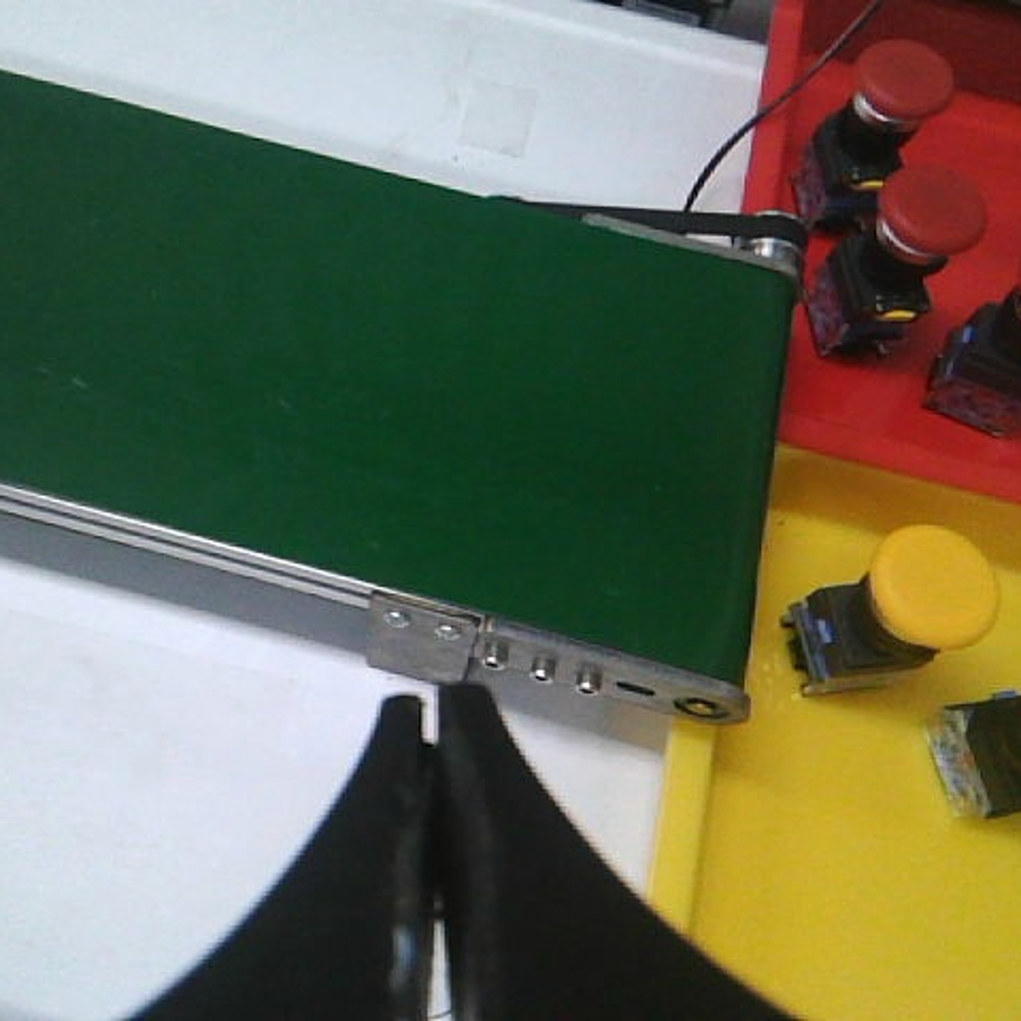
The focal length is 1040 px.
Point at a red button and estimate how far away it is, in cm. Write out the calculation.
Location: (905, 79)
Opposite edges: (872, 47), (936, 112)
Size in the image = √((936 - 872)² + (112 - 47)²) = 91 px
Actual size ≈ 3.5 cm
Depth = focal length · actual size / size in the image = 1040 · 3.5 / 91 = 40.0 cm
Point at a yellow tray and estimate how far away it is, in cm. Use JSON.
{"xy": [819, 866], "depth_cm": 34.5}
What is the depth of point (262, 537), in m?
0.306
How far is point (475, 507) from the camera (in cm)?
31.6
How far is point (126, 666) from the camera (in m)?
0.357
